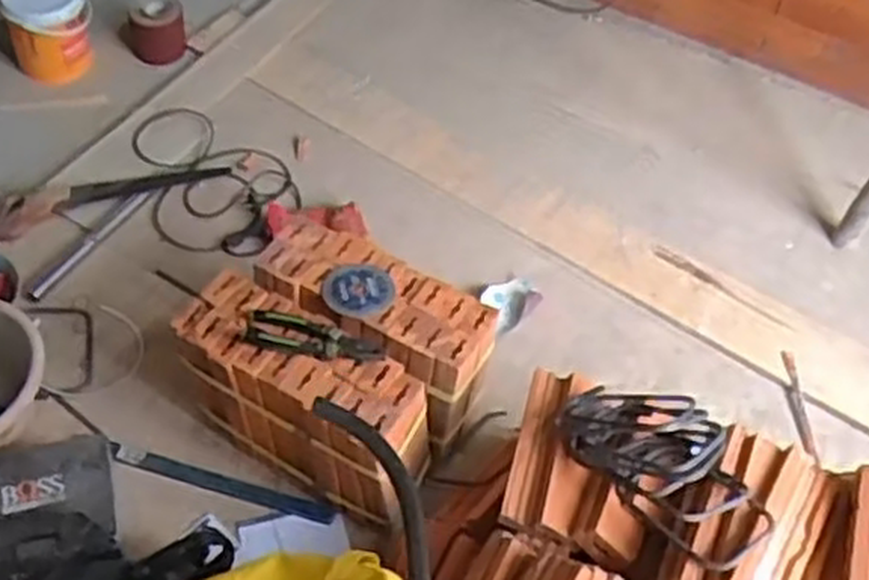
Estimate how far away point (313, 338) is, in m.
1.290
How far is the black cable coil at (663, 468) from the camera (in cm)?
112.7
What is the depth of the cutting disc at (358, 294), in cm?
135.4
